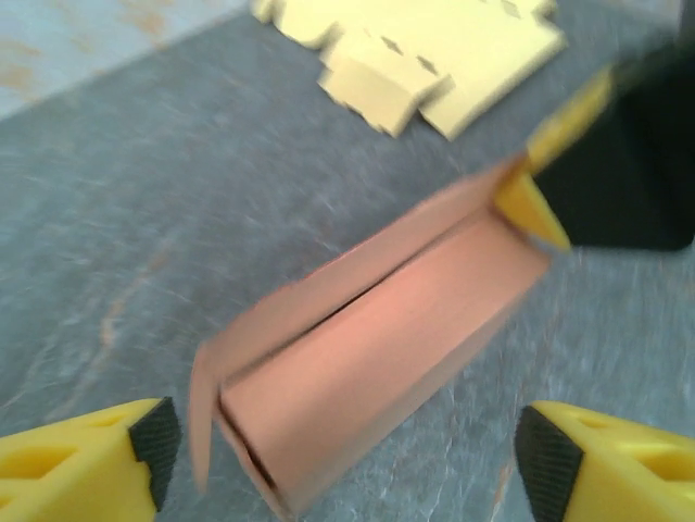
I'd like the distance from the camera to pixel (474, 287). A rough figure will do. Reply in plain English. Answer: Estimated at 0.17m.
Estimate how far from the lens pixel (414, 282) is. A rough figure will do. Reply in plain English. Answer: Approximately 0.17m.
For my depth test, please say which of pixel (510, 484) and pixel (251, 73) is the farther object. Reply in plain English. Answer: It would be pixel (251, 73).
